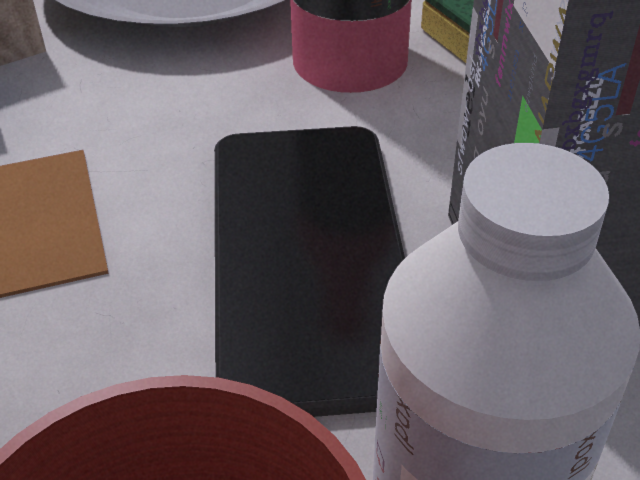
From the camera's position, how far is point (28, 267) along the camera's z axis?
0.354 m

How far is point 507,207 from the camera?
0.597ft

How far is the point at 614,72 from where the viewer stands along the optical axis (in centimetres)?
24.6

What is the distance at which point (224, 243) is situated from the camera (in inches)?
13.91

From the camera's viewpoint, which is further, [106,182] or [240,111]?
[240,111]

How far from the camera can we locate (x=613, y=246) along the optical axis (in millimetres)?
297

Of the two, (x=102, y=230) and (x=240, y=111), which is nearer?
(x=102, y=230)

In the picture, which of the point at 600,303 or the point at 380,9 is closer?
the point at 600,303

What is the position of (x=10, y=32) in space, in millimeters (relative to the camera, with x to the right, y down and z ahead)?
(-159, -106, 455)

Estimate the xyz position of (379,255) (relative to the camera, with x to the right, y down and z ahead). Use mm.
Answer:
(23, 6, 347)

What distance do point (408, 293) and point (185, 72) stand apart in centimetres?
28.1

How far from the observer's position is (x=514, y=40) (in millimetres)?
270

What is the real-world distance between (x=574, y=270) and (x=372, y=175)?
20.2cm

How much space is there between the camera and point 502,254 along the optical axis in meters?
0.183

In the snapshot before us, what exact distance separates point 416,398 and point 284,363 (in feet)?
0.360

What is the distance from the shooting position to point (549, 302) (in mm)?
188

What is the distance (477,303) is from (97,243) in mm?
212
